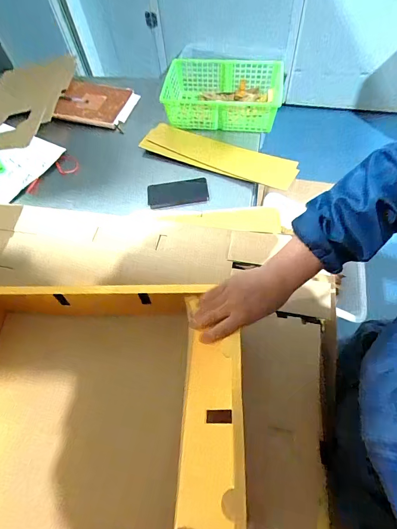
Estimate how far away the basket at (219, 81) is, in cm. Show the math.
Edge pixels: (160, 94), (282, 97)
Physical span across the view ~ 38.0 cm
Apparent span = sqrt((282 - 160)**2 + (97 - 94)**2) = 122 px
Focal length ~ 300 px
Distance = focal length * physical span / apparent span = 300 * 38.0 / 122 = 93.4 cm
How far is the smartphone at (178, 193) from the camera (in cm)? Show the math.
Edge pixels: (147, 197), (208, 189)
Physical span across the view ~ 16.3 cm
Apparent span = sqrt((208 - 147)**2 + (197 - 189)**2) = 62 px
Distance = focal length * physical span / apparent span = 300 * 16.3 / 62 = 78.9 cm
